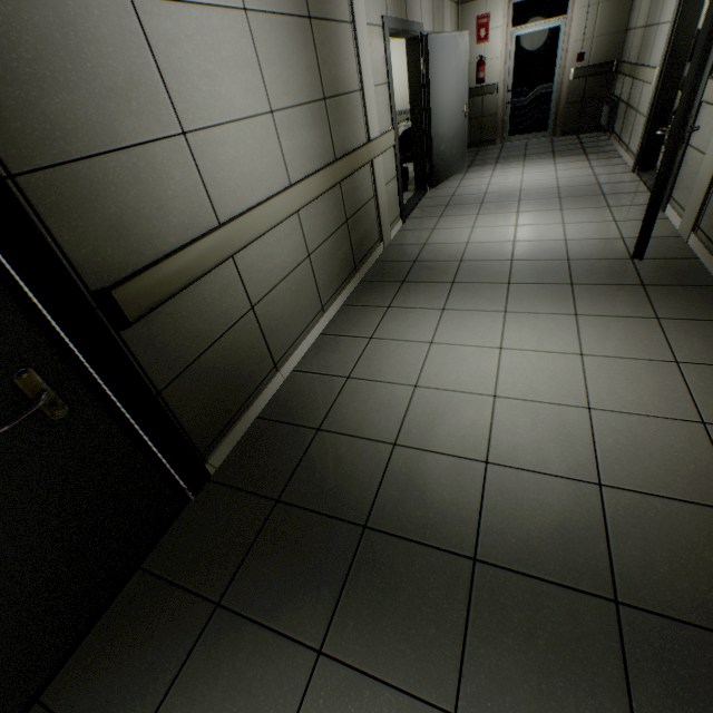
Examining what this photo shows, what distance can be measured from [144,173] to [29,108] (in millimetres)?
414

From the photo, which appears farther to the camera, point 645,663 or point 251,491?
point 251,491

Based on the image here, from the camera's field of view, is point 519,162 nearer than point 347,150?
No

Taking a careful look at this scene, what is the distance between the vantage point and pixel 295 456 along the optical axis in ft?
6.92

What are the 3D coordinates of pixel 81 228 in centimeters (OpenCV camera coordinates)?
(-106, -49, 138)

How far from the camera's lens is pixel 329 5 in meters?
2.82

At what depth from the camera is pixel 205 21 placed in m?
1.80

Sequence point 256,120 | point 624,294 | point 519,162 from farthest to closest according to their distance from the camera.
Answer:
point 519,162 → point 624,294 → point 256,120

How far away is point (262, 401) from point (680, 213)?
4.39 metres

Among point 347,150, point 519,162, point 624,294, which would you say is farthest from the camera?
point 519,162

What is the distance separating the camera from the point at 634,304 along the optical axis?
8.87 feet

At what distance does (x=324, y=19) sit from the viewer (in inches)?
110

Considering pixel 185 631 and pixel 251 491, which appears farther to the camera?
pixel 251 491

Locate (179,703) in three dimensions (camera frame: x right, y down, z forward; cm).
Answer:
(-64, 127, 130)

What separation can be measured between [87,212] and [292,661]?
1.89m

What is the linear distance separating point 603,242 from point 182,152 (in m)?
3.82

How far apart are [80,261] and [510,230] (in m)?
4.24

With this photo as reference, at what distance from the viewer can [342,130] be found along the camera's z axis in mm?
3219

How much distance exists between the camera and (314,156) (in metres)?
2.84

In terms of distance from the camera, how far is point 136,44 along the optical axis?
1.50 metres

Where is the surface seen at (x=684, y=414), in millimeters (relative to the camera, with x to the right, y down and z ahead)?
(1734, 309, 1884)

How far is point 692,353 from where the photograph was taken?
2.21m

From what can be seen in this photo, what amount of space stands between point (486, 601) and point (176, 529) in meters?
1.52
